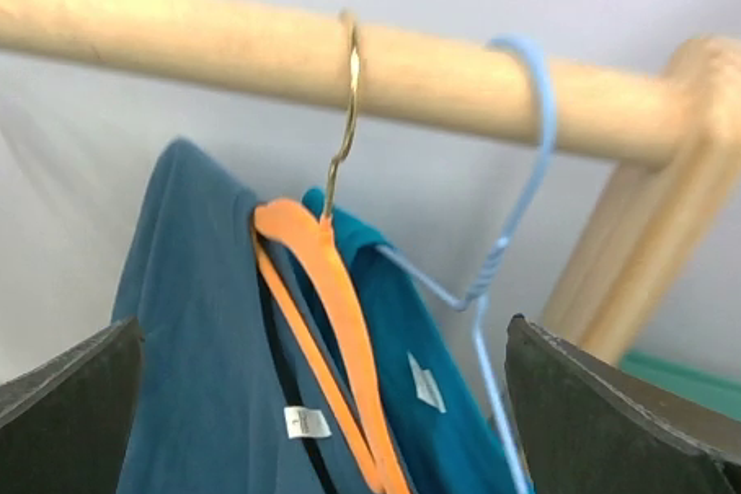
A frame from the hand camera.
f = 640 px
Query: How far apart sideways are the gripper tips and the t-shirt seen at 452,455, and in what direction?
1. 53 millimetres to the right 2. 53 millimetres to the left
Result: 1
Query: How far must I push the gripper forward so the fingertips line up with the t-shirt seen at 452,455?
1. 7 millimetres 2. 14 millimetres 3. 26 millimetres 4. 51 millimetres
Result: 3
